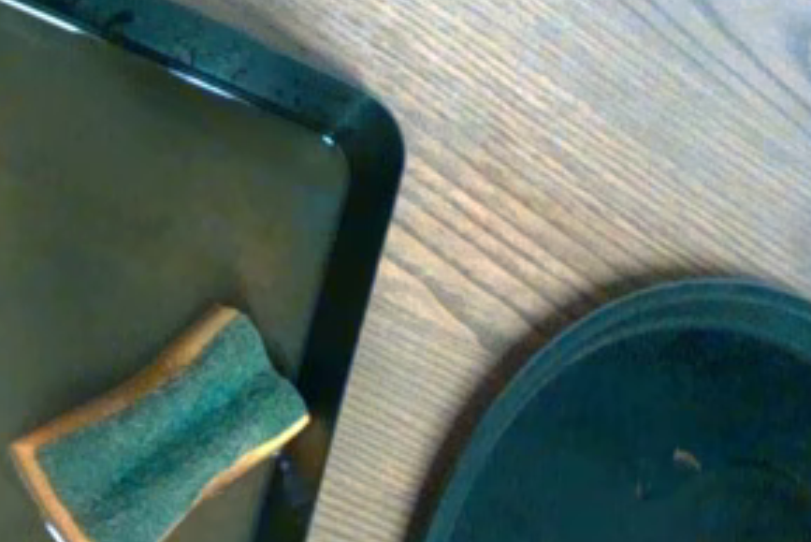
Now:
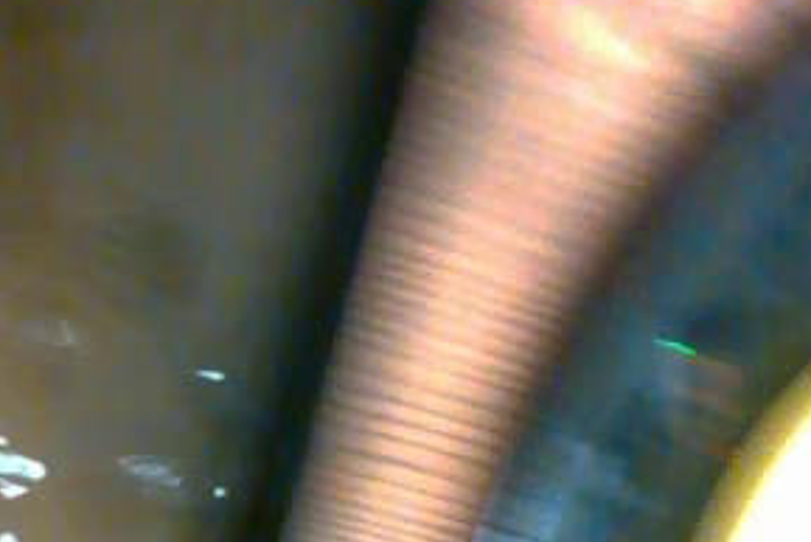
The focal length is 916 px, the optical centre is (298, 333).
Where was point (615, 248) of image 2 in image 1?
[447, 423]
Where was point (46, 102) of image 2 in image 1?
[169, 329]
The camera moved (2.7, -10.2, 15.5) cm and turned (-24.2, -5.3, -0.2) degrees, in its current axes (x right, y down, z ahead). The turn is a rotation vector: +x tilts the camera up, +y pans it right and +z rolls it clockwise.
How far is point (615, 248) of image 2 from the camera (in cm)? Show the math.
Match in image 1: (447, 423)
Lens distortion: small
Corrected for the turn = (447, 423) rotated by (24.2, 5.3, 0.2) degrees = (547, 23)
Shift in y = 23 - 248 = -225 px
Pixels from centre = 23 - 333 = -310 px
Depth = (focal length * move down - pixels from centre * move ahead) / shift = (916 * (-10.2) - (-310) * 15.5) / (-225) = (-9343.2 - (-4805)) / (-225) = -4538.2 / (-225) = 20.2 cm
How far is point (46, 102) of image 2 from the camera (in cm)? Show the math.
Match in image 1: (169, 329)
Lens distortion: small
Corrected for the turn = (169, 329) rotated by (24.2, 5.3, 0.2) degrees = (248, -82)
Shift in x = 248 - 46 = 202 px
Pixels from centre = 248 - 298 = -50 px
Depth = (focal length * move right - pixels from centre * move ahead) / shift = (916 * 2.7 - (-50) * 15.5) / 202 = (2473.2 - (-775)) / 202 = 3248.2 / 202 = 16.1 cm
